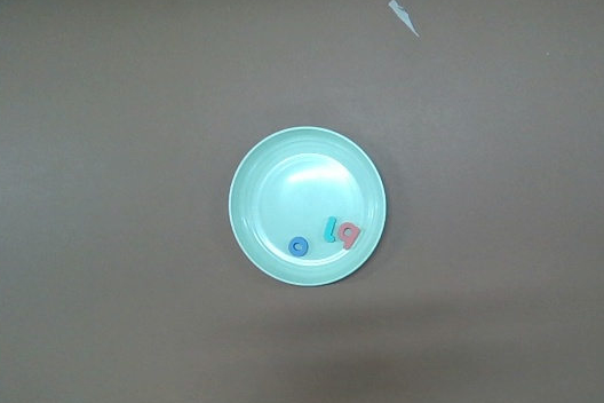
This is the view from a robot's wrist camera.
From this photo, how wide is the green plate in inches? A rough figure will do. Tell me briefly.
It's about 8 inches across.
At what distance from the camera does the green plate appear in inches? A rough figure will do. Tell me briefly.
About 22 inches.
